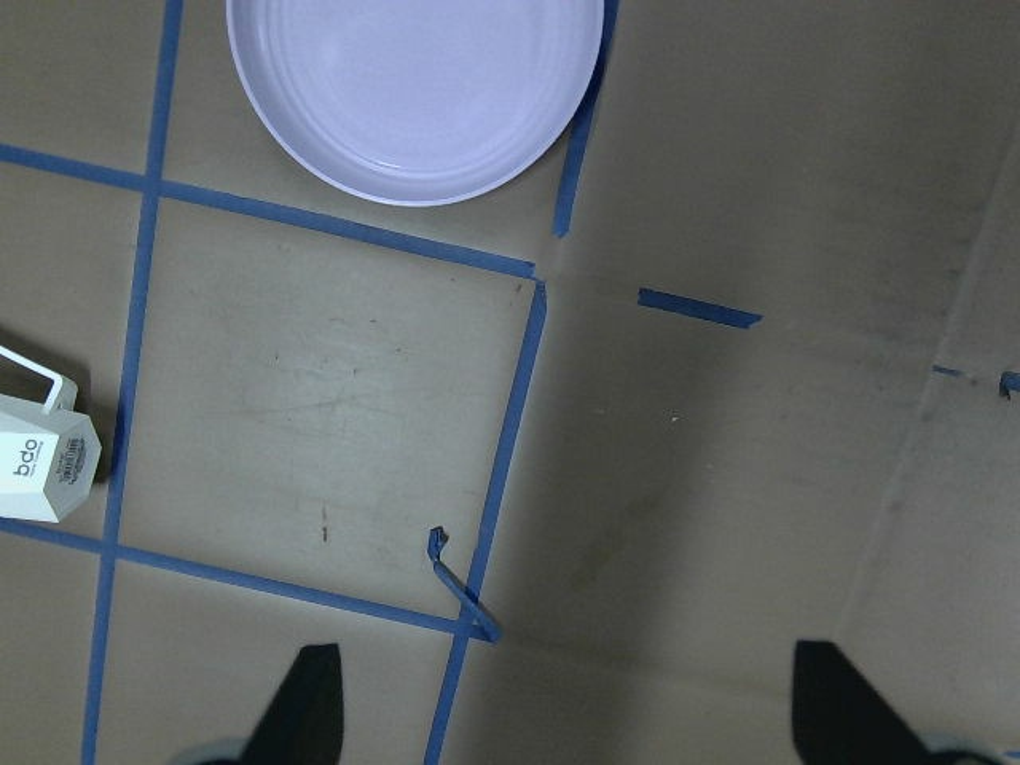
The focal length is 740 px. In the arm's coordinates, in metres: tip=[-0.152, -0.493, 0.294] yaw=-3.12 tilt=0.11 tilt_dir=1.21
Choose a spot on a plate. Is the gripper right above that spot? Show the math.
Plate: at (411, 102)
Where the gripper would land: (554, 379)
Error right in the image ≈ -0.081 m
Error up in the image ≈ 0.162 m
Image right, in the arm's axes = (cos(yaw), sin(yaw)) = (cos(-3.12), sin(-3.12)) = (-1.000, -0.022)
Image up, in the arm's axes = (-sin(yaw), cos(yaw)) = (0.022, -1.000)
Move = error right × image right + error up × image up = -0.081 × (-1.000, -0.022) + 0.162 × (0.022, -1.000) = (0.085, -0.160) m
Target = tip + move = (-0.152, -0.493) + (0.085, -0.160) = (-0.067, -0.653) m
Distance to move = √(0.085² + (-0.160)²) = 0.181 m
Lined up (within 0.02 m)? 0.181 ≥ 0.02, so no
